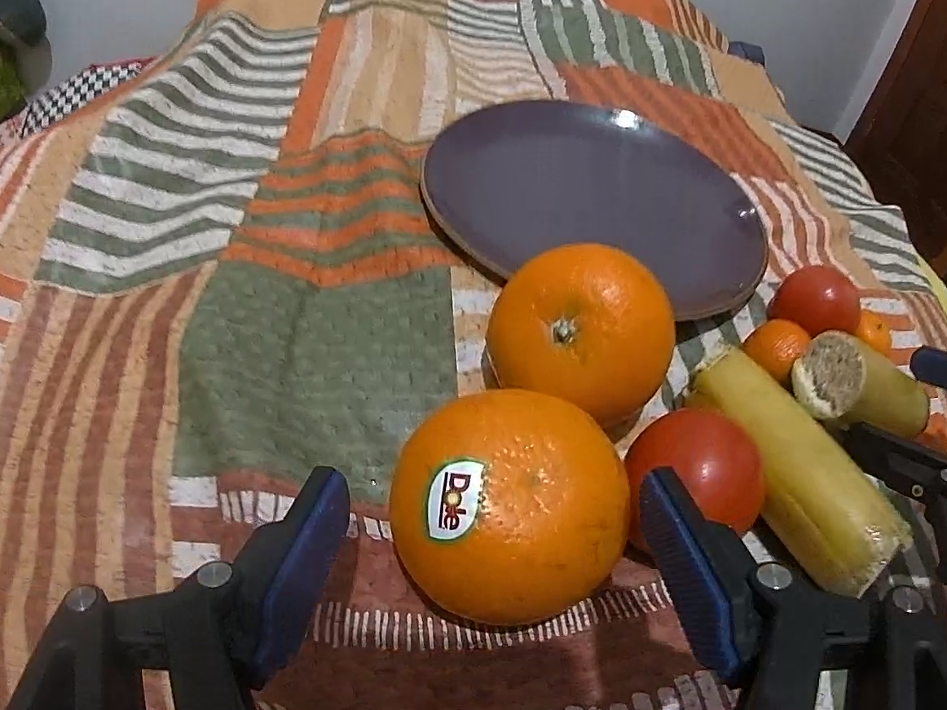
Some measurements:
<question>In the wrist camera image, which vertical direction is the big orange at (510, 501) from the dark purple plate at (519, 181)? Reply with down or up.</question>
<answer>down</answer>
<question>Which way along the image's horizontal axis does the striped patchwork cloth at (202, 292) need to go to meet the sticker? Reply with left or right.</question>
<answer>right</answer>
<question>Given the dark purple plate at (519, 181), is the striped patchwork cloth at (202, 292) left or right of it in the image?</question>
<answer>left</answer>
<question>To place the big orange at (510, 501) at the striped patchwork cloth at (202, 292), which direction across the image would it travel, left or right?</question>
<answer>left</answer>
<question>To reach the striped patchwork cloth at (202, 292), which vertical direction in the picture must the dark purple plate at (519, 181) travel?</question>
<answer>down</answer>
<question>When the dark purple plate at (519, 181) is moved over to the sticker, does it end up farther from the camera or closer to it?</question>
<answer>closer</answer>
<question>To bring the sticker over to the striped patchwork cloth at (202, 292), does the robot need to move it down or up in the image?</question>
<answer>up</answer>
